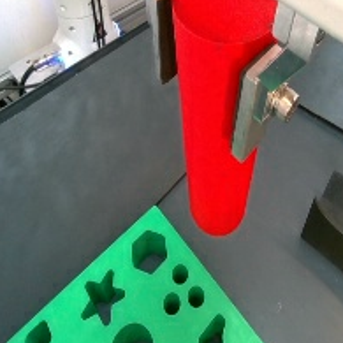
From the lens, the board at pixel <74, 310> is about 36.3 centimeters away.
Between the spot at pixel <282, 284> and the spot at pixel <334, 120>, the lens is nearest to the spot at pixel <282, 284>.
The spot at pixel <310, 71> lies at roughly 58.5 centimeters from the camera.
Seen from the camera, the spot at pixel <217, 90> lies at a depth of 13.9 centimeters.
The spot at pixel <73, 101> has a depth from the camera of 43.4 centimeters.
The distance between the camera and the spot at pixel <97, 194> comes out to 44.6 centimeters.
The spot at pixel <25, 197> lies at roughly 40.0 centimeters from the camera.
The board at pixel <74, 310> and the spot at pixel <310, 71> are 57.0 centimeters apart.
